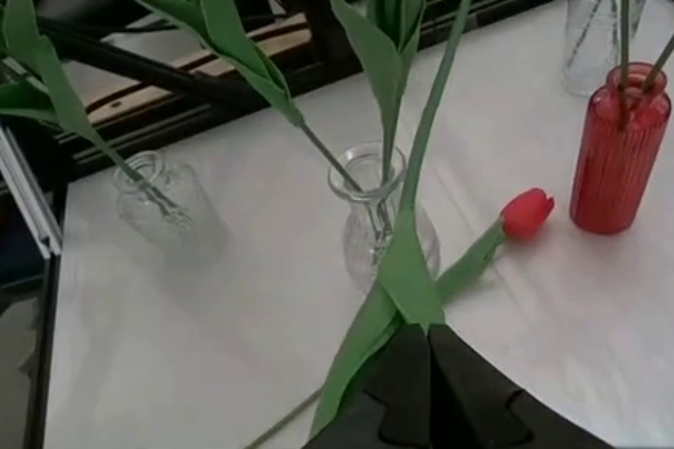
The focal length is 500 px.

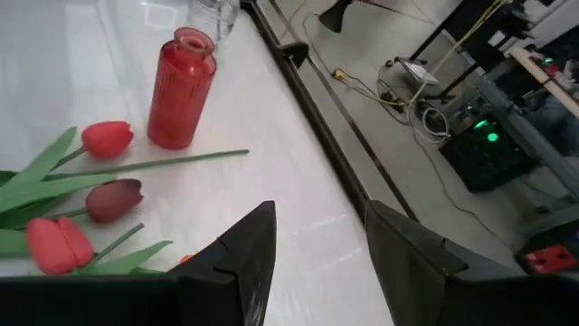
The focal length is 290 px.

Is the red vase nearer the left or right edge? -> left
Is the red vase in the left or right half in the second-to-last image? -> right
